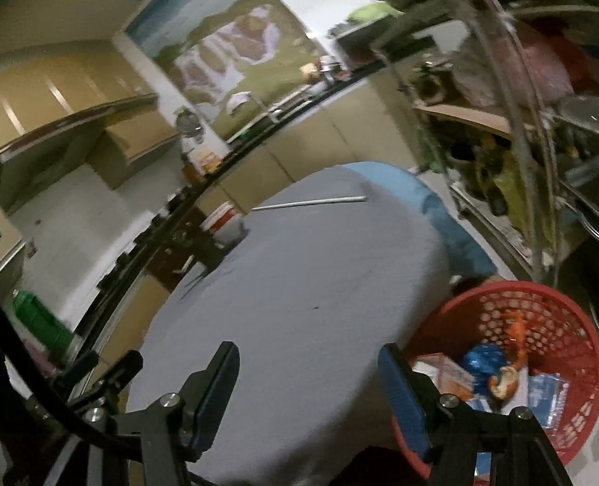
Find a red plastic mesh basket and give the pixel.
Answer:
(568,316)

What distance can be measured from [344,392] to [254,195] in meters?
1.719

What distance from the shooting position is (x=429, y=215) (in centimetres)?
36.3

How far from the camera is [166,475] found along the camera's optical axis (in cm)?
4.5

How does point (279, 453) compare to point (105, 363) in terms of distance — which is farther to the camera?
point (105, 363)

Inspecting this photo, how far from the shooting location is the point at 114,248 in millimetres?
1467

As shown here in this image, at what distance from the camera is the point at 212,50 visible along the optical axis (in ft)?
5.859

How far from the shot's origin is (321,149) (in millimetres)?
1650

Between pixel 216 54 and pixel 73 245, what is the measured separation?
1786mm

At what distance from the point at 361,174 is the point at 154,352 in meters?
0.704

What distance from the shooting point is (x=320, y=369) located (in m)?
0.279

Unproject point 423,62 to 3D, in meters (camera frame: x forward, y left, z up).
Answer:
(1.031, -0.593, 0.915)

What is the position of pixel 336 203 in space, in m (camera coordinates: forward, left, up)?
(0.585, -0.079, 0.085)

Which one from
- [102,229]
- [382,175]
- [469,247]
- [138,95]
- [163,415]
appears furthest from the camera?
[138,95]

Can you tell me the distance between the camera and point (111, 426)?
0.061m

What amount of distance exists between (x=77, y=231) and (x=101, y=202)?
0.320 m

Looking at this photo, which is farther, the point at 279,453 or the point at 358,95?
the point at 358,95

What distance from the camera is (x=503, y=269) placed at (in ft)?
2.686
